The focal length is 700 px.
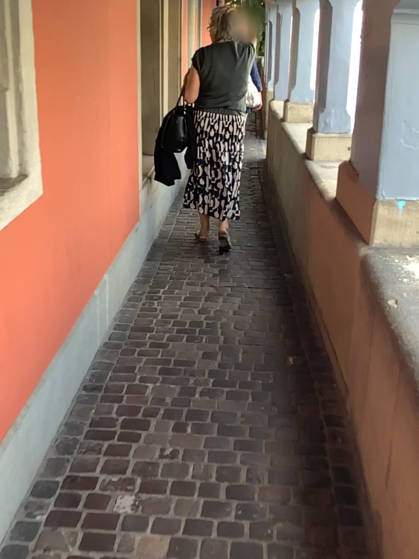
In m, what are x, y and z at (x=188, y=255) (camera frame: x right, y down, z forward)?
(-0.14, -0.16, 4.74)

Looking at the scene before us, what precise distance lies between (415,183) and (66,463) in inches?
65.1

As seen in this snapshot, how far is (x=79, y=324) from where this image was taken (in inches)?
118

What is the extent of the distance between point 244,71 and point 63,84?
228 cm

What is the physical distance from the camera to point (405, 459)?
69.7 inches

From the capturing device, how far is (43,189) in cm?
242

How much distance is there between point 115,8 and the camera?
3.15 m

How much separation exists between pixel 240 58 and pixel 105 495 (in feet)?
10.7

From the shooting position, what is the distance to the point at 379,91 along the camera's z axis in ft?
8.28

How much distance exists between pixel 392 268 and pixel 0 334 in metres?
1.31

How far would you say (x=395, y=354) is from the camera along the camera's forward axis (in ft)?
6.59

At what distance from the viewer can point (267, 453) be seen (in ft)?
8.38

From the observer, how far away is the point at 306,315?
12.4ft

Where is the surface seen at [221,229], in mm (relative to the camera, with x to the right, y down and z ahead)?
(81, -347, 4834)

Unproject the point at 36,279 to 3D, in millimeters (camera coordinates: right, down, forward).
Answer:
(-578, -3, 2351)

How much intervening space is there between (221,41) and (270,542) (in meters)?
3.48

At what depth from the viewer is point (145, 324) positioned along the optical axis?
11.9ft
